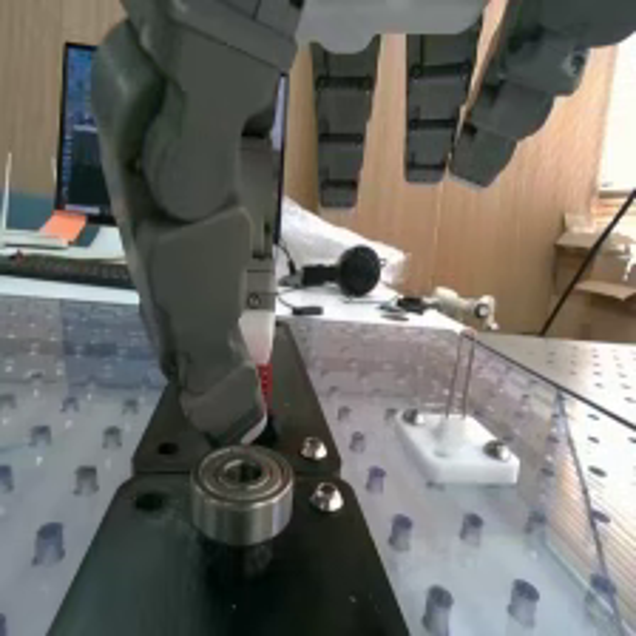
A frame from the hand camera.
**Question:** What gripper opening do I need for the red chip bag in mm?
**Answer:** Not in the image

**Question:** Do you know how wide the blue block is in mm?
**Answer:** Not in view

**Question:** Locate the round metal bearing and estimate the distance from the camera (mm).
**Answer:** (245, 498), 83 millimeters

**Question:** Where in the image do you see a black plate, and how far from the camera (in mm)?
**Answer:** (319, 569), 91 millimeters

